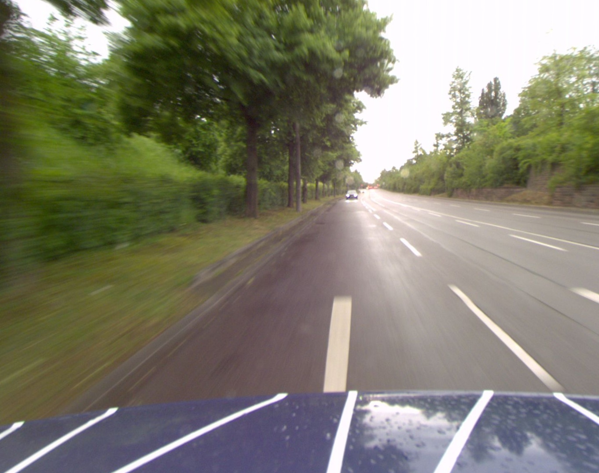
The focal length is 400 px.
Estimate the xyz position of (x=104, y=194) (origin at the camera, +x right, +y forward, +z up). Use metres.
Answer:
(-2.97, 6.70, 0.69)

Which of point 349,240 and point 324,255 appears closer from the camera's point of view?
point 324,255

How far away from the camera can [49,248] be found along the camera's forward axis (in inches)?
229

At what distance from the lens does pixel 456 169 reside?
43701 mm

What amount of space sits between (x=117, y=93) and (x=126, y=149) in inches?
440

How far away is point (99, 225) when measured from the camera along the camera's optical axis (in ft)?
22.6

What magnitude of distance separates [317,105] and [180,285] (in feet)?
46.0

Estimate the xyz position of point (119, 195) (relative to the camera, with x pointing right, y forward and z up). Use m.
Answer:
(-3.24, 7.89, 0.80)

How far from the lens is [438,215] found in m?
22.5

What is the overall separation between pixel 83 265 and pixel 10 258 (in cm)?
222

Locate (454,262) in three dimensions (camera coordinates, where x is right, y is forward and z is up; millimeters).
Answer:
(3546, 8757, -570)

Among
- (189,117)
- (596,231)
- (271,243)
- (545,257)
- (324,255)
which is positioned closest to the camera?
(545,257)

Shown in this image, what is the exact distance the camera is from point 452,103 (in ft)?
168

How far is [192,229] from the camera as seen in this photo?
36.4ft

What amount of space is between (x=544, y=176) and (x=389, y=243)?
64.3 ft

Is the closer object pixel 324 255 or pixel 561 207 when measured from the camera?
pixel 324 255

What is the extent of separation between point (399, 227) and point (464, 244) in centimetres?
591

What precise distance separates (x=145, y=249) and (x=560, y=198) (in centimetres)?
2298

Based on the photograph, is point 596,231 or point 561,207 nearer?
point 596,231

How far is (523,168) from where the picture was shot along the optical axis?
2859 cm

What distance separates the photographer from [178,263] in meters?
7.71

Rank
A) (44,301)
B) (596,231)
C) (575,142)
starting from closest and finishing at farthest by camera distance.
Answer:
(44,301) → (596,231) → (575,142)

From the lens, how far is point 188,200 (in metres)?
9.83
